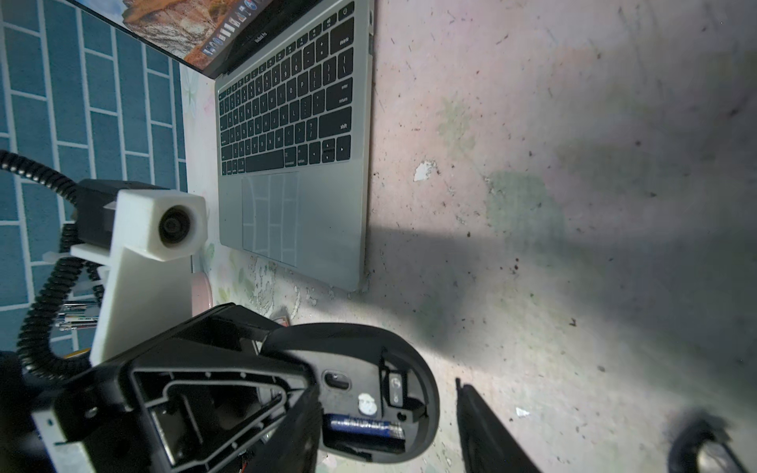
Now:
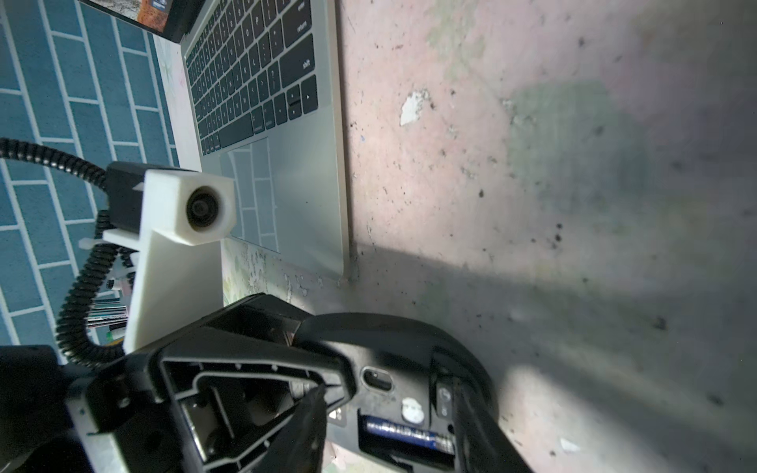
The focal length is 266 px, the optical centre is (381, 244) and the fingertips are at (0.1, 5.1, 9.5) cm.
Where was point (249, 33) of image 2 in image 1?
[292, 91]
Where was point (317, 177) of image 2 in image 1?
[342, 207]
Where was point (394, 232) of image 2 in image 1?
[402, 256]
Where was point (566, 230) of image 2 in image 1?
[521, 262]
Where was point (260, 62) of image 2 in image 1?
[300, 114]
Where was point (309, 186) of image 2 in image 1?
[333, 214]
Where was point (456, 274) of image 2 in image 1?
[448, 289]
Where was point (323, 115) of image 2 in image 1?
[353, 164]
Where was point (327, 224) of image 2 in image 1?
[346, 245]
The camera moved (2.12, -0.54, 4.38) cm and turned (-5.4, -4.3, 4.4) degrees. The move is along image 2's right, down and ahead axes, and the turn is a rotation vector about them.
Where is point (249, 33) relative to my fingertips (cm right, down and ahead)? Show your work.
Match in image 1: (292, 91)
Lens distortion: small
Without the rotation = (292, 91) rotated by (5.4, 4.3, -4.4) degrees = (296, 67)
Shift in x = 296 − 249 = 47 px
Pixels from centre = 296 − 381 = -85 px
Depth = (focal length × move right − pixels from centre × move ahead) ÷ shift = (266 × 2.12 − (-85) × 4.38) ÷ 47 = (563.92 − (-372.3)) ÷ 47 = 936.22 ÷ 47 = 19.9 cm
Right of the camera ≈ -9.9 cm
Down from the camera ≈ -14.8 cm
From the fingertips = (right, down, depth) − fingertips = (-9.9, -14.8, 19.9) − (0.1, 5.1, 9.5) = (-10.0, -19.9, 10.4) cm
Between the fingers? no
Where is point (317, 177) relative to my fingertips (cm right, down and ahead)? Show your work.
Match in image 1: (342, 207)
Lens distortion: small
Without the rotation = (342, 207) rotated by (5.4, 4.3, -4.4) degrees = (358, 184)
Shift in x = 358 − 317 = 41 px
Pixels from centre = 358 − 381 = -23 px
Depth = (focal length × move right − pixels from centre × move ahead) ÷ shift = (266 × 2.12 − (-23) × 4.38) ÷ 41 = (563.92 − (-100.74)) ÷ 41 = 664.66 ÷ 41 = 16.2 cm
Right of the camera ≈ -3.9 cm
Down from the camera ≈ -3.8 cm
From the fingertips = (right, down, depth) − fingertips = (-3.9, -3.8, 16.2) − (0.1, 5.1, 9.5) = (-4.0, -8.9, 6.7) cm
Between the fingers? no
